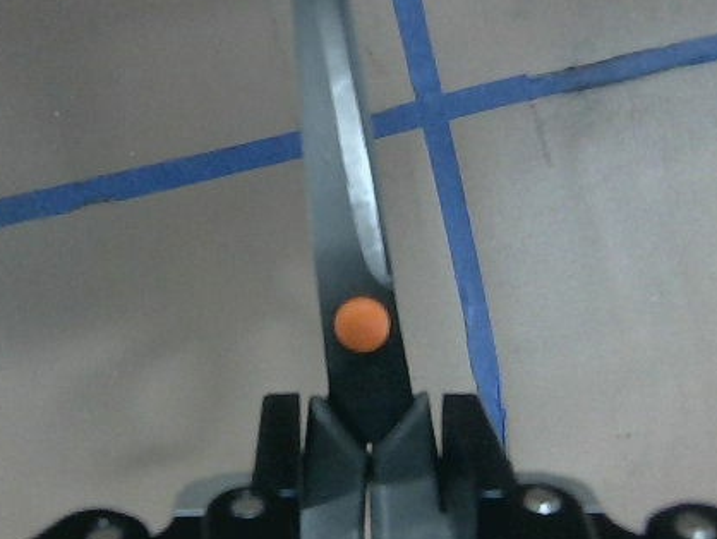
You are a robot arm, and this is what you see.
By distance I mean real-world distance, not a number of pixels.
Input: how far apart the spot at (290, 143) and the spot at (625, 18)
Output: 0.132 m
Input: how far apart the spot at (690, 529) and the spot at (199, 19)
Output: 0.231 m
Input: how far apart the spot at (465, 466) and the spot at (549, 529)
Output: 0.026 m
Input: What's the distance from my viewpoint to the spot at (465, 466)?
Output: 0.130 m
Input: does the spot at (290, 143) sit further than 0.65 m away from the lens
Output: No
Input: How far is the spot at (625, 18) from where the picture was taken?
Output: 0.299 m
